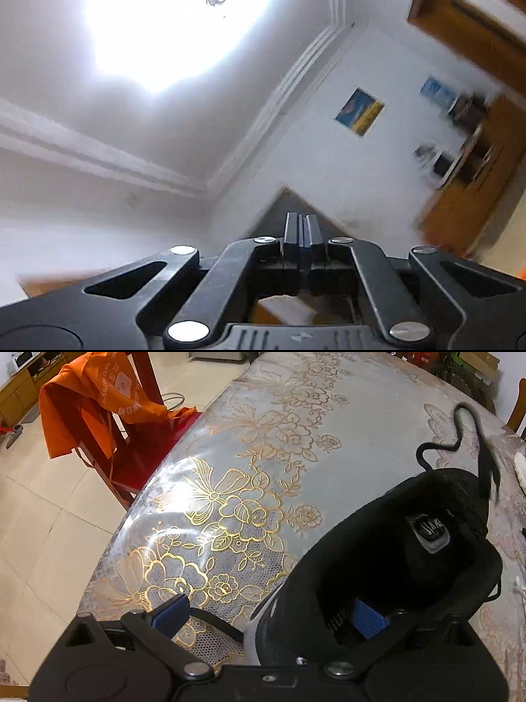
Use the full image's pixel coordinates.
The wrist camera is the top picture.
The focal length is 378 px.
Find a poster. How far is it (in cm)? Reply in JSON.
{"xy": [359, 111], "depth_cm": 424.8}
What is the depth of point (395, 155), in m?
4.06
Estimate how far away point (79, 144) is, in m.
2.14
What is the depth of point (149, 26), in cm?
210.2
